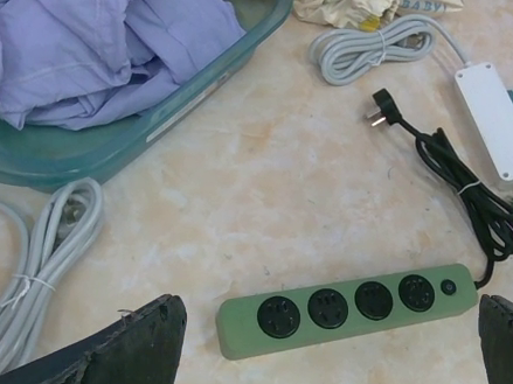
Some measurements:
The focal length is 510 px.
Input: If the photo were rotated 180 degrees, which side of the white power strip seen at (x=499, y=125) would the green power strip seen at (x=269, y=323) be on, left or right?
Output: right
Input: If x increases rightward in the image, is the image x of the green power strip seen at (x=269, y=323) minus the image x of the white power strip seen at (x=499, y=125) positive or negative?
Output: negative
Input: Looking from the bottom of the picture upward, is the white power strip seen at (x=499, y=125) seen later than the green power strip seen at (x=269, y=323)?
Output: yes
